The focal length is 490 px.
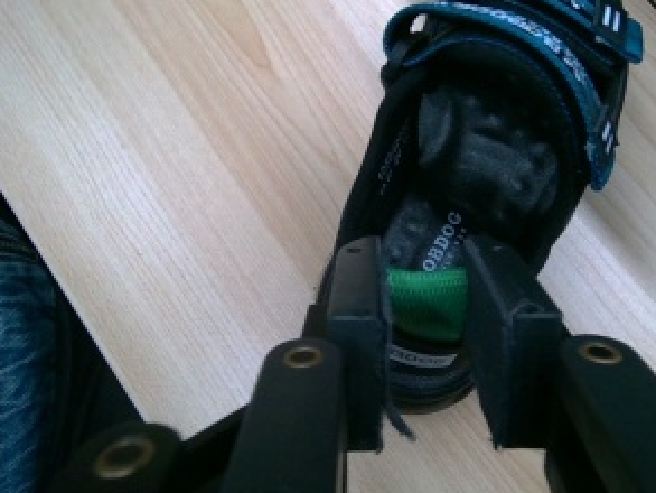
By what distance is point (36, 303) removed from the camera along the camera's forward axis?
0.854ft

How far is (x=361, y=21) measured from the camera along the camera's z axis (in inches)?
8.43

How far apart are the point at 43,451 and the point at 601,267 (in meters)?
0.27

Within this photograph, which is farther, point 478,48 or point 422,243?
point 422,243

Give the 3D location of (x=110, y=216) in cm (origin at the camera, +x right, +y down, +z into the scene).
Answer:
(-8.9, -1.3, 21.3)

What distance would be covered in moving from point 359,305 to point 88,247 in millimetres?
171

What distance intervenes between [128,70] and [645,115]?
226 mm

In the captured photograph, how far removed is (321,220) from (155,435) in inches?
5.84

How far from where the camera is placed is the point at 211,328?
0.20 metres

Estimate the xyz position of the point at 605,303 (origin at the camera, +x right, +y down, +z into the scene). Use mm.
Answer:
(112, 23, 185)

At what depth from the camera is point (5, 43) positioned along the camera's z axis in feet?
0.76

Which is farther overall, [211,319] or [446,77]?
[211,319]

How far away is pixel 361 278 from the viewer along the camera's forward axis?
85 mm

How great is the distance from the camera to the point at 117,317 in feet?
0.68

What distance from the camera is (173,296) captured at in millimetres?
205

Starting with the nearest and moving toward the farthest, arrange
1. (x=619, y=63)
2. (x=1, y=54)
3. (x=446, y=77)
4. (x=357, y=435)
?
1. (x=357, y=435)
2. (x=619, y=63)
3. (x=446, y=77)
4. (x=1, y=54)

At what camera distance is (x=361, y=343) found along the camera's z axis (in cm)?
7.4

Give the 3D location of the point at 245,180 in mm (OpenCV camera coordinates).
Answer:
(-34, -28, 209)

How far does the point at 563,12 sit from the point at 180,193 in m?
0.16

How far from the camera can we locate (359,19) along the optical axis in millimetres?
215

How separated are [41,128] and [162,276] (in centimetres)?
8.5

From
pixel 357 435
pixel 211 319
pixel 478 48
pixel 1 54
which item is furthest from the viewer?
pixel 1 54

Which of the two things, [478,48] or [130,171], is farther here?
[130,171]
